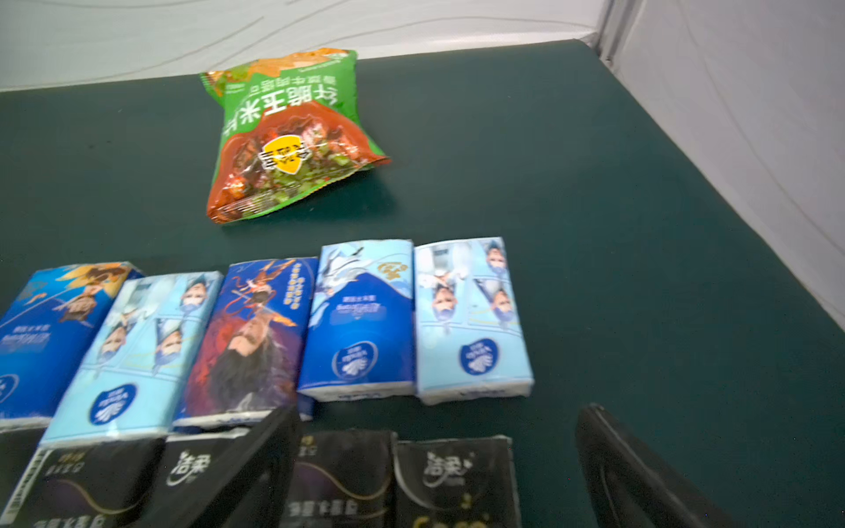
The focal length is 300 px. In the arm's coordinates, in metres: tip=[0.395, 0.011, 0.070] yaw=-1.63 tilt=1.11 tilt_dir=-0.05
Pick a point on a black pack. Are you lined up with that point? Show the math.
Black pack: at (456, 482)
Spot straight below the gripper: (430, 444)
Error right in the image ≈ 0.011 m
Error up in the image ≈ -0.011 m
Image right, in the arm's axes = (cos(yaw), sin(yaw)) = (cos(-1.63), sin(-1.63)) = (-0.059, -0.998)
Image up, in the arm's axes = (-sin(yaw), cos(yaw)) = (0.998, -0.059)
Move = error right * image right + error up * image up = 0.011 * (-0.059, -0.998) + (-0.011) * (0.998, -0.059) = (-0.012, -0.010) m
Target = tip + move = (0.395, 0.011) + (-0.012, -0.010) = (0.383, 0.001) m
Length of the move = sqrt((-0.012)^2 + (-0.010)^2) = 0.016 m
Lined up (within 0.02 m)? 0.016 < 0.02, so yes
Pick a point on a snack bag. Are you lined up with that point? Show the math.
Snack bag: at (295, 141)
Spot straight below the gripper: (430, 444)
Error right in the image ≈ -0.095 m
Error up in the image ≈ 0.172 m
Image right, in the arm's axes = (cos(yaw), sin(yaw)) = (cos(-1.63), sin(-1.63)) = (-0.059, -0.998)
Image up, in the arm's axes = (-sin(yaw), cos(yaw)) = (0.998, -0.059)
Move = error right * image right + error up * image up = -0.095 * (-0.059, -0.998) + 0.172 * (0.998, -0.059) = (0.177, 0.085) m
Target = tip + move = (0.395, 0.011) + (0.177, 0.085) = (0.572, 0.096) m
Length of the move = sqrt(0.177^2 + 0.085^2) = 0.196 m
Lined up (within 0.02 m)? 0.196 >= 0.02, so no
